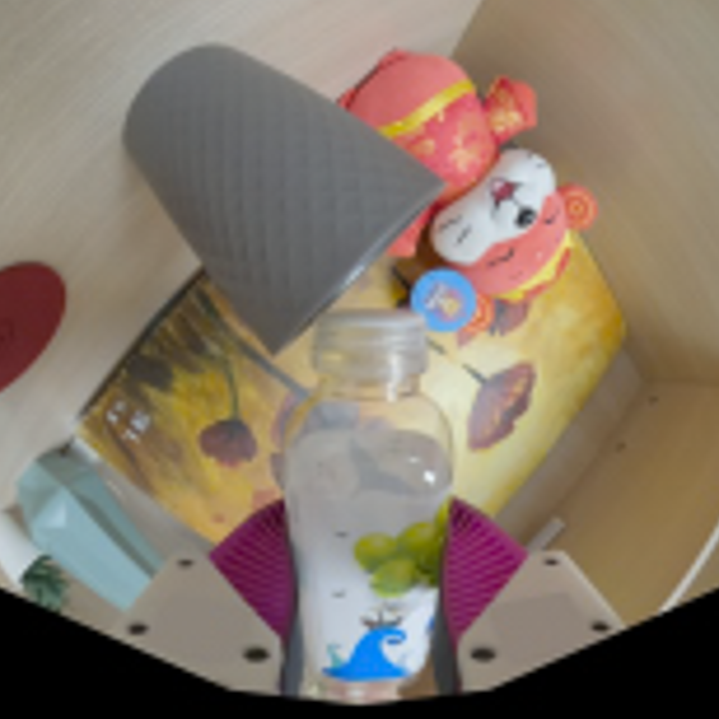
So how far is the surface at (198, 156) from the grey cup near (268, 170)?
2.6 cm
Depth of the surface at (81, 595) minus depth of the surface at (198, 156)?
25.1 cm
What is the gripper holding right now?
A clear bottle with a printed design
What's the camera depth reading for the grey cup near (268, 170)?
10.2 cm
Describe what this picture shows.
A gripper holds a clear bottle in front of a tipped grey cup-like container, a red and white plush toy and a yellow mat with a flower pattern.
In this picture, how far from the camera is the surface at (520, 203)?
24.8 cm
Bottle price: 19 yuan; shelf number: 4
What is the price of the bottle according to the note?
19 yuan
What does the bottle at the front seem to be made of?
It seems to be made of clear plastic or glass.
